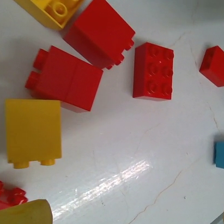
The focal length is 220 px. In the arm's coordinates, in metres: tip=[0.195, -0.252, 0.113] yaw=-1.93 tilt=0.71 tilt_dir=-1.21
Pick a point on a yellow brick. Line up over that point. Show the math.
Yellow brick: at (32, 132)
Going straight down, the gripper lands at: (73, 172)
Offset right in the image ≈ -0.033 m
Offset up in the image ≈ 0.035 m
Image right, in the arm's axes = (cos(yaw), sin(yaw)) = (cos(-1.93), sin(-1.93)) = (-0.352, -0.936)
Image up, in the arm's axes = (-sin(yaw), cos(yaw)) = (0.936, -0.352)
Move = offset right × image right + offset up × image up = -0.033 × (-0.352, -0.936) + 0.035 × (0.936, -0.352) = (0.044, 0.019) m
Target = tip + move = (0.195, -0.252) + (0.044, 0.019) = (0.239, -0.233) m
Distance to move = √(0.044² + 0.019²) = 0.048 m
Already lined up (within 0.02 m)? 0.048 ≥ 0.02, so no
